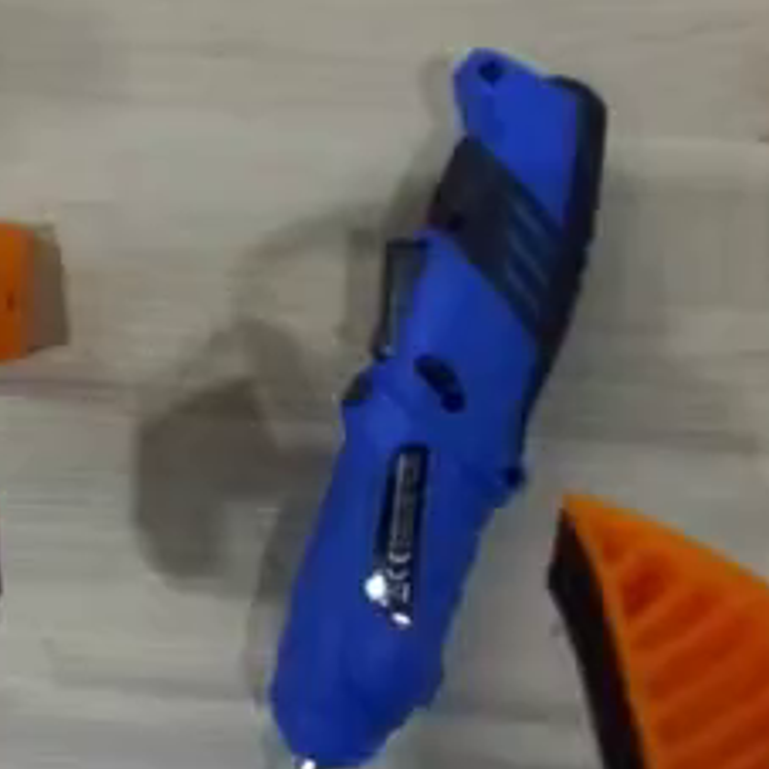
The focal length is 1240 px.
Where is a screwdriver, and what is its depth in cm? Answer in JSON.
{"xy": [445, 550], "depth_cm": 34.3}
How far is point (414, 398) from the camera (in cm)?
34.0
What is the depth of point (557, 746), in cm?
39.0
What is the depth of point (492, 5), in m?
0.364
